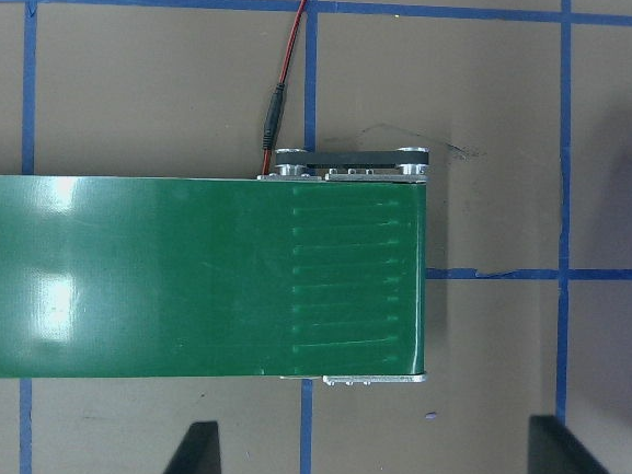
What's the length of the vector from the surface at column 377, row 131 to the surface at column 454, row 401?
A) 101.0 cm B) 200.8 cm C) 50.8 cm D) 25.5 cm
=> D)
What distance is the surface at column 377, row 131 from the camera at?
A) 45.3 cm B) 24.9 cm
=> A)
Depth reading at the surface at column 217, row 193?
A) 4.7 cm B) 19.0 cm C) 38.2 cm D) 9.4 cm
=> C)
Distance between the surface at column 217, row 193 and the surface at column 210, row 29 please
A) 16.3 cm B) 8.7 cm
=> A)
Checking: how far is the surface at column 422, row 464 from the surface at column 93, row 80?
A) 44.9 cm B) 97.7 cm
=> A)
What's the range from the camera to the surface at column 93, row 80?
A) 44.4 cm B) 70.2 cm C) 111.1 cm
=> A)
